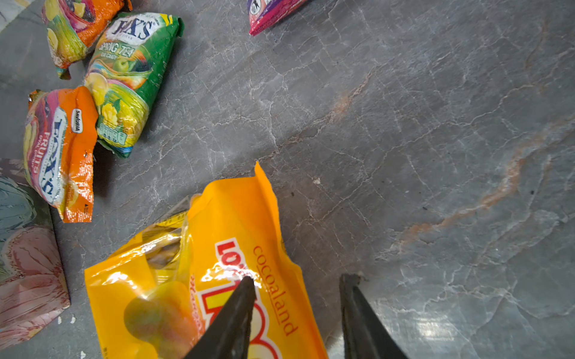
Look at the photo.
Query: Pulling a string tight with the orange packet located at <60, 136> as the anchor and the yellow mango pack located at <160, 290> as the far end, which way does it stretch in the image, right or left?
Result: Right.
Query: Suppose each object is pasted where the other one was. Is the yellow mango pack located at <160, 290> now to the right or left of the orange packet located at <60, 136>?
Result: Left.
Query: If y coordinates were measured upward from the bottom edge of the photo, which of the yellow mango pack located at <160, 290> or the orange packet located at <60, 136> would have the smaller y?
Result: The yellow mango pack.
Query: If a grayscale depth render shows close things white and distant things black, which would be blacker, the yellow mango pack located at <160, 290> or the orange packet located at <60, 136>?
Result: The orange packet.
